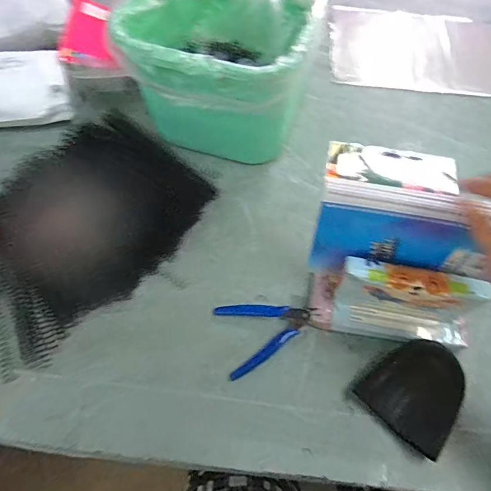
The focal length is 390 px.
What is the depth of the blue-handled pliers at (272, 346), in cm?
46.2
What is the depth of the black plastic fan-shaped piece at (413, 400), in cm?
42.6
